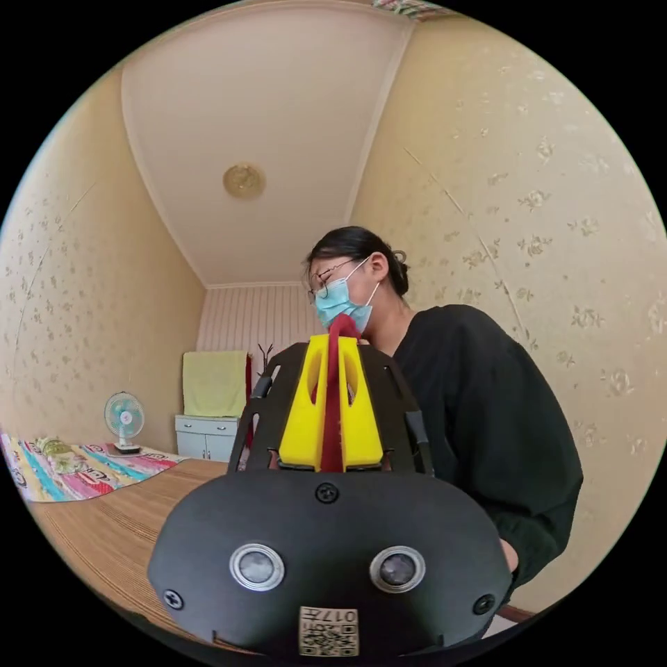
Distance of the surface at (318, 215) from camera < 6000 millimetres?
yes
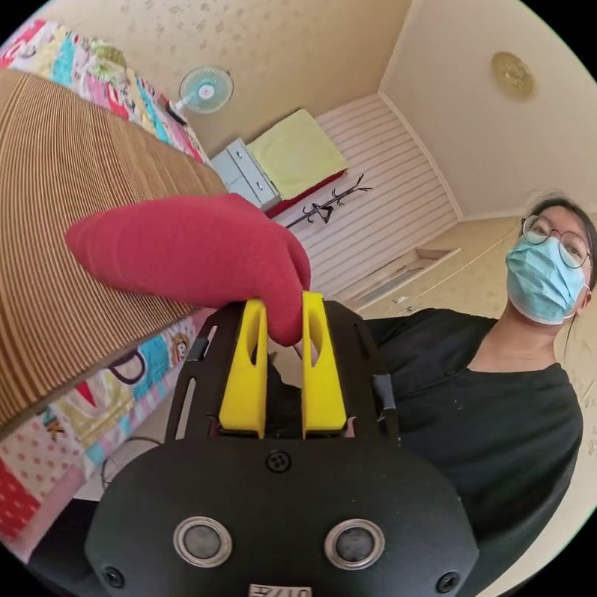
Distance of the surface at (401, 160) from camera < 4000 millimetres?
yes
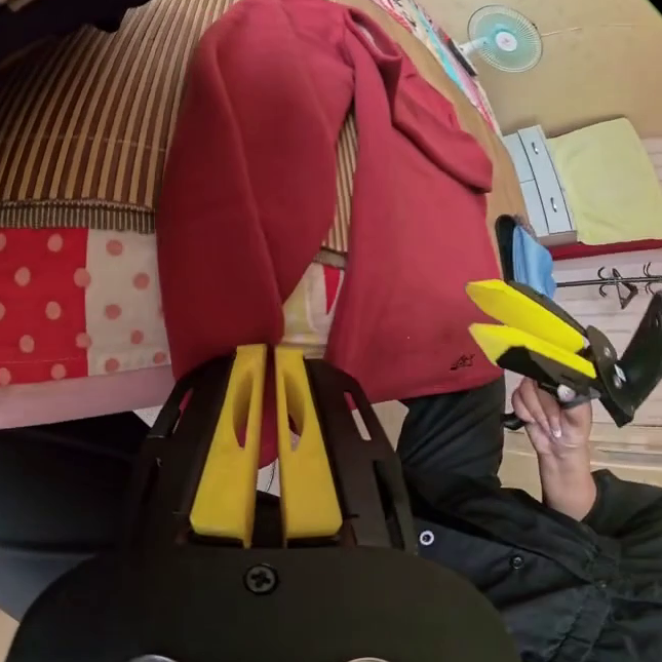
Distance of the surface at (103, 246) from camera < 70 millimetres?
no
